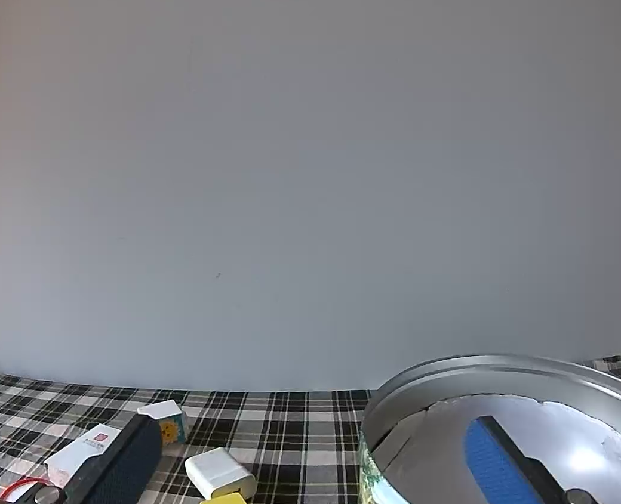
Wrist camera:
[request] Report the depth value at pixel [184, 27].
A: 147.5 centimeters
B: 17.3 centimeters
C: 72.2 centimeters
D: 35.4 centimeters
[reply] D: 35.4 centimeters
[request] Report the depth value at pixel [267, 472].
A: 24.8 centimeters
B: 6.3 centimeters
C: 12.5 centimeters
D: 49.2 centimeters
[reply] A: 24.8 centimeters
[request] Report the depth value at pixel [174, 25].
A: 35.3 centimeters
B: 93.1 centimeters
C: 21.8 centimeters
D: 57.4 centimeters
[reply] A: 35.3 centimeters
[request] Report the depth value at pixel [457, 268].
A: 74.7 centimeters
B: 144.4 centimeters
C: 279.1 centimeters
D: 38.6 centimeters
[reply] D: 38.6 centimeters
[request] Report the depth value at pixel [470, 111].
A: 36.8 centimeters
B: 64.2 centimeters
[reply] A: 36.8 centimeters
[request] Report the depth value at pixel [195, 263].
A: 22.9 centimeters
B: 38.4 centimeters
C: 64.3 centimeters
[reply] B: 38.4 centimeters
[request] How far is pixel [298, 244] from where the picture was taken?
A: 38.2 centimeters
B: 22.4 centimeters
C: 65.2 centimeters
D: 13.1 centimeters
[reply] A: 38.2 centimeters
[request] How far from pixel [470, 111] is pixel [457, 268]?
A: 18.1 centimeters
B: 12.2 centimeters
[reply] A: 18.1 centimeters
